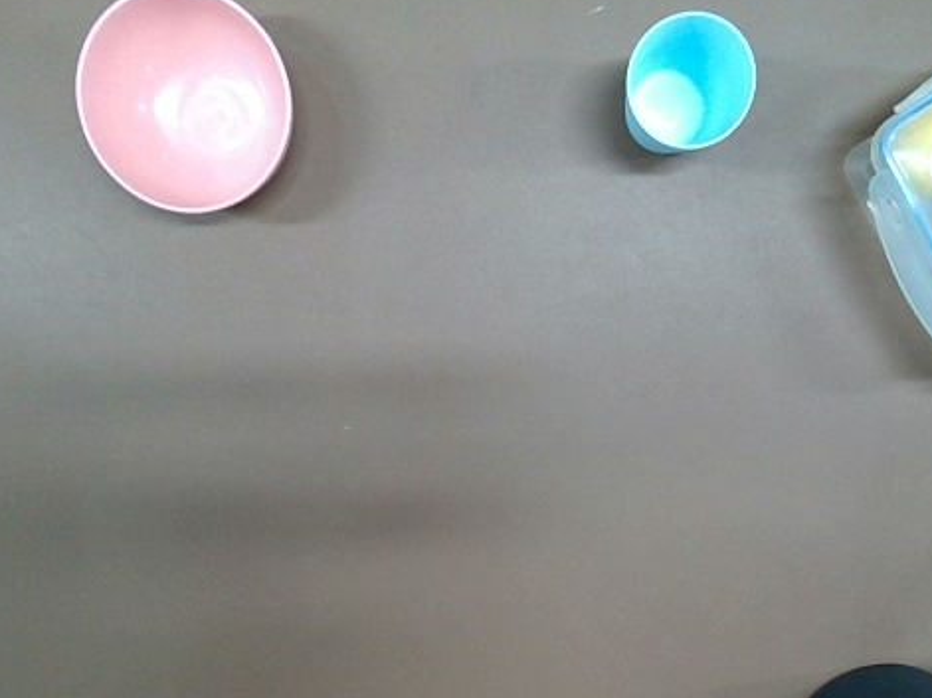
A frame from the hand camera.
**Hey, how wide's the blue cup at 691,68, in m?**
The blue cup at 691,68: about 0.083 metres.

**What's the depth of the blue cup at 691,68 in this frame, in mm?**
Approximately 503 millimetres.

